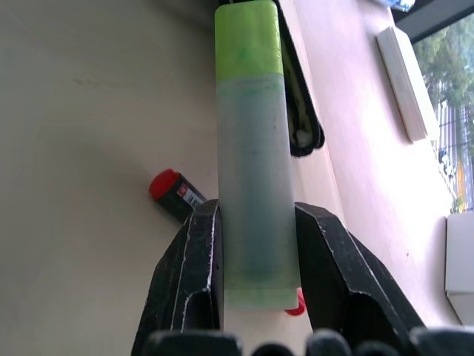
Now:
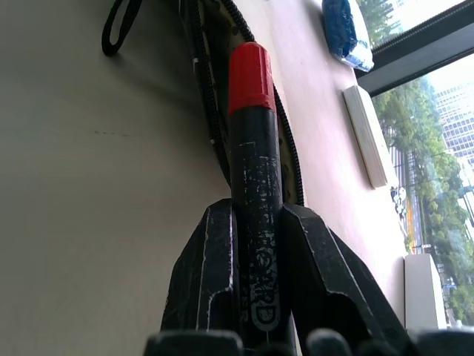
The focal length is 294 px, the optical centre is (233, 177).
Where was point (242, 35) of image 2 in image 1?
out of view
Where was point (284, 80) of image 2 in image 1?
[303, 25]
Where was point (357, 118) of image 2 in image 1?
[393, 65]
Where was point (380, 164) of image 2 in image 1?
[419, 115]
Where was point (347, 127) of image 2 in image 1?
[381, 75]
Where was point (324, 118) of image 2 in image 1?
[352, 66]
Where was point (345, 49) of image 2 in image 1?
out of view
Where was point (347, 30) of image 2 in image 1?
out of view
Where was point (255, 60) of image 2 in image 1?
moved
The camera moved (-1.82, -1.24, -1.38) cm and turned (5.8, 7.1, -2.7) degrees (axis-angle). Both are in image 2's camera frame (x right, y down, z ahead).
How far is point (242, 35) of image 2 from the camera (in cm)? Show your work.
Same point in image 1: out of view, so can't triangulate
Depth ≈ 13.4 cm
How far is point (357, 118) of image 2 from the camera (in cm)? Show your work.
Same point in image 1: (393, 65)
Lens distortion: small
Without the rotation = (393, 65) rotated by (-5.8, -7.1, 2.7) degrees = (348, 109)
Shift in x = 348 - 357 = -9 px, too small to triangulate
Depth ≈ 47.1 cm
